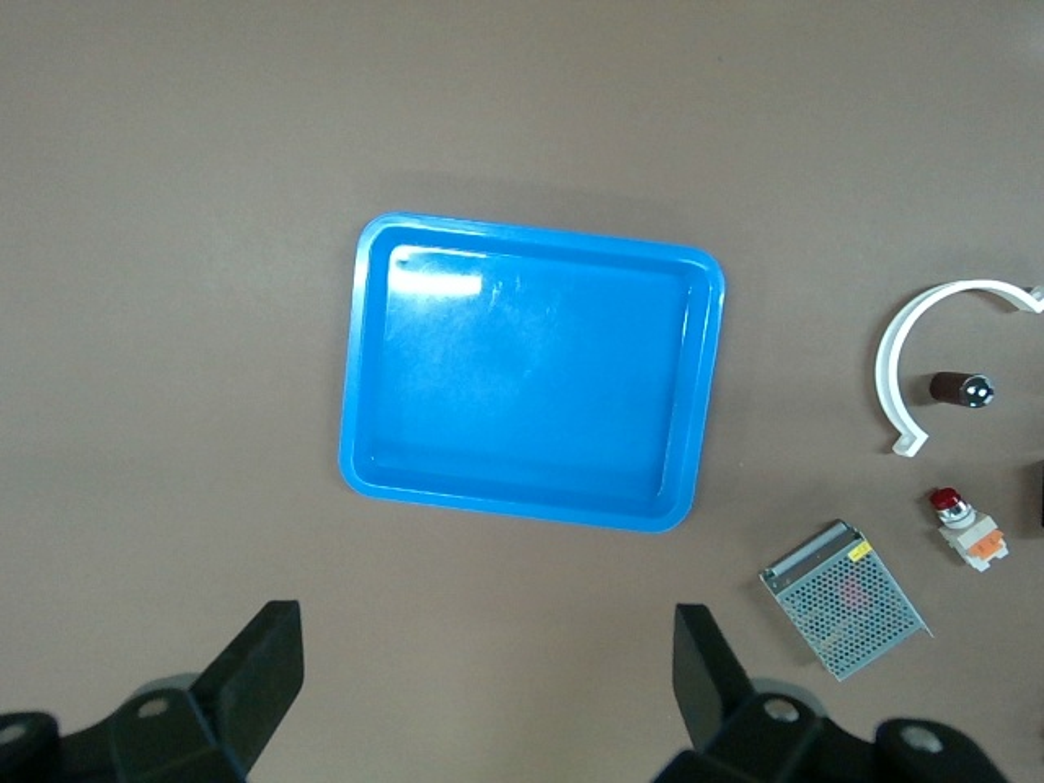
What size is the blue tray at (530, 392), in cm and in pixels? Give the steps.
True span ≈ 33.4 cm
Edge pixels: (348, 351), (709, 394)
Span in pixels = sqrt((709 - 348)^2 + (394 - 351)^2) = 364 px
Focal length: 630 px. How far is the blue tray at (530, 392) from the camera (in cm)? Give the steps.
Depth = focal length * true span / span in pixels = 630 * 33.4 / 364 = 57.8 cm
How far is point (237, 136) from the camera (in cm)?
58.6
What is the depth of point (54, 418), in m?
0.619
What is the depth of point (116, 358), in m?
0.612
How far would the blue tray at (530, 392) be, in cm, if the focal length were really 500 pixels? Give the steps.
Depth = focal length * true span / span in pixels = 500 * 33.4 / 364 = 45.9 cm
